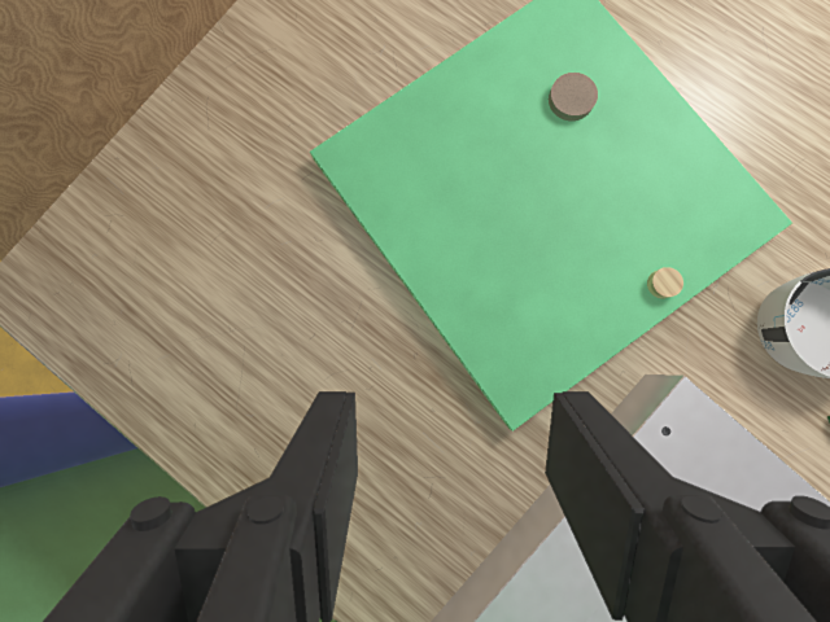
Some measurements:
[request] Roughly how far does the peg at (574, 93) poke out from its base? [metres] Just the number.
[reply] 0.006
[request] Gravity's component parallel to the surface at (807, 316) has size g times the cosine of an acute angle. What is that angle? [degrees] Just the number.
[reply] 90
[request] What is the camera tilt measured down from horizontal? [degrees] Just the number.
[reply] 83
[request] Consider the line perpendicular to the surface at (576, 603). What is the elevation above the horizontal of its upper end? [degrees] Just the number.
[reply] 90
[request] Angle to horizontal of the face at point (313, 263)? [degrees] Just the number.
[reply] 0
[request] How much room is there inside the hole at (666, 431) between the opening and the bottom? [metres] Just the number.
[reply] 0.005
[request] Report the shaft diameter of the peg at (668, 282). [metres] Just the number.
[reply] 0.017
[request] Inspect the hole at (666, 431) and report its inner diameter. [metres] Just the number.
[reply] 0.005
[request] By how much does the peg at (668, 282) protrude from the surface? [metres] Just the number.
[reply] 0.007
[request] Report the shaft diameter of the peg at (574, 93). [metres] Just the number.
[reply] 0.028
